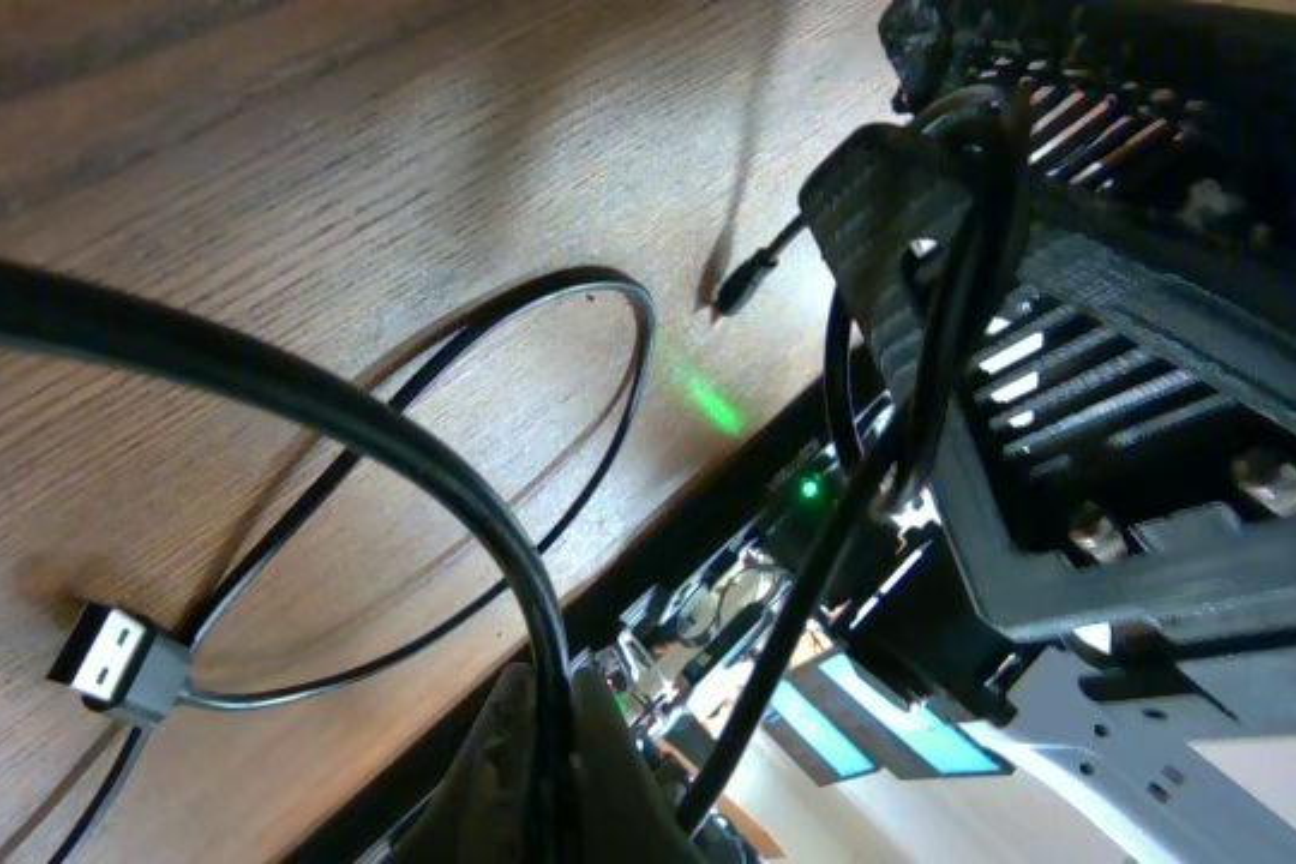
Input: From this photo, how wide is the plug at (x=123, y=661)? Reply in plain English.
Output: Approximately 0.016 meters.
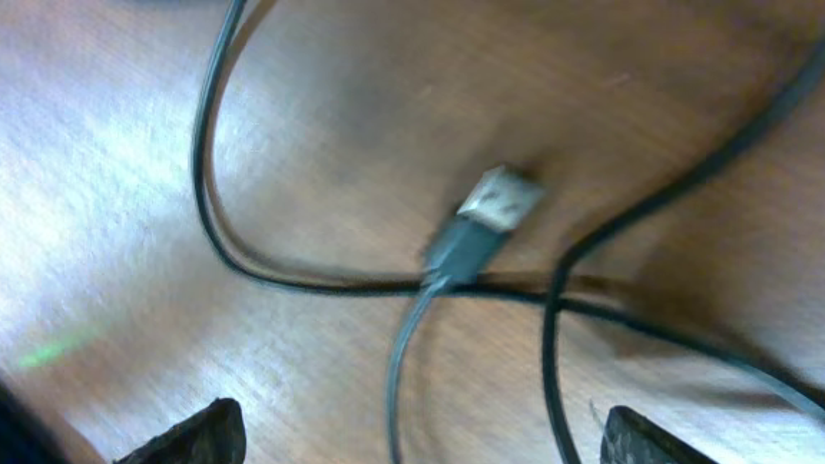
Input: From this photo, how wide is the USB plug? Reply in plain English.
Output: Approximately 0.013 meters.
